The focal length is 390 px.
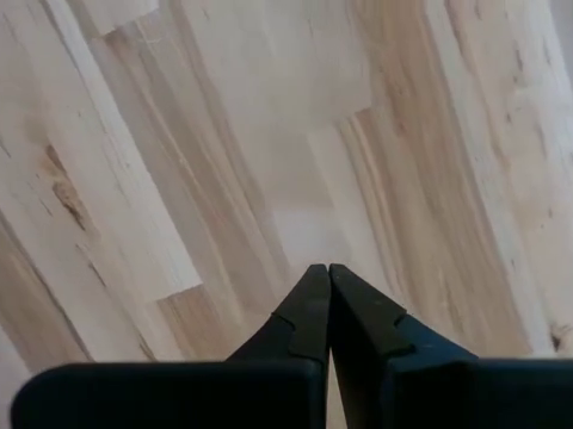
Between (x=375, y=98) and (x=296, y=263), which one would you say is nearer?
(x=375, y=98)

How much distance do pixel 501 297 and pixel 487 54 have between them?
0.440 feet

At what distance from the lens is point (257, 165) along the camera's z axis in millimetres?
212

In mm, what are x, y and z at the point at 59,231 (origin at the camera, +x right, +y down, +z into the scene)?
(-133, 10, 228)

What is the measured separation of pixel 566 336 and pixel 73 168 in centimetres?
30.2

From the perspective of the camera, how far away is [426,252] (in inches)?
8.53

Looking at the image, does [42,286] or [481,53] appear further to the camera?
[42,286]

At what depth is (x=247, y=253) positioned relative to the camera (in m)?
0.224

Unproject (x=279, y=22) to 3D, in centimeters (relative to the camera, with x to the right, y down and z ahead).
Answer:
(-0.3, -9.8, 19.6)

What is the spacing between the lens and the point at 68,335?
0.795 feet

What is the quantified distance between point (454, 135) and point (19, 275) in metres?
0.265

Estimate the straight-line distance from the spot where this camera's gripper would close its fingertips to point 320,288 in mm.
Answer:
23

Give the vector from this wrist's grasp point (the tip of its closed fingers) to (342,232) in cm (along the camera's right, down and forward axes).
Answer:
(1.9, -0.8, 10.9)

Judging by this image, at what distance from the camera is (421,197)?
0.210 m

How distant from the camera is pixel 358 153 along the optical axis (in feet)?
0.681

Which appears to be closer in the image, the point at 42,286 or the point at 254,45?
the point at 254,45

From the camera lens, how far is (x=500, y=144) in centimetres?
20.2

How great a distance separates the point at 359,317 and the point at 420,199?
15.4 cm

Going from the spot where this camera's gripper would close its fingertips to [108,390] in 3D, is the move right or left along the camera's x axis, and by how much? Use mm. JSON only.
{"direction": "left", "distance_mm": 29}

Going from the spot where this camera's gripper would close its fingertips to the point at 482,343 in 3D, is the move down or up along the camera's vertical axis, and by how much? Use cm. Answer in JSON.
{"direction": "down", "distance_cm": 5.8}

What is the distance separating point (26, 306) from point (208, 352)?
4.55 inches

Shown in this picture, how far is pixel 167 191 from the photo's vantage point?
21.9 centimetres

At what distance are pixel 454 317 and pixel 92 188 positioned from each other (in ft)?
0.729

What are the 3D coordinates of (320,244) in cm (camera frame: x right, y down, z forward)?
(2.0, 1.7, 22.0)

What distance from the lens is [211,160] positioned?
8.40 inches
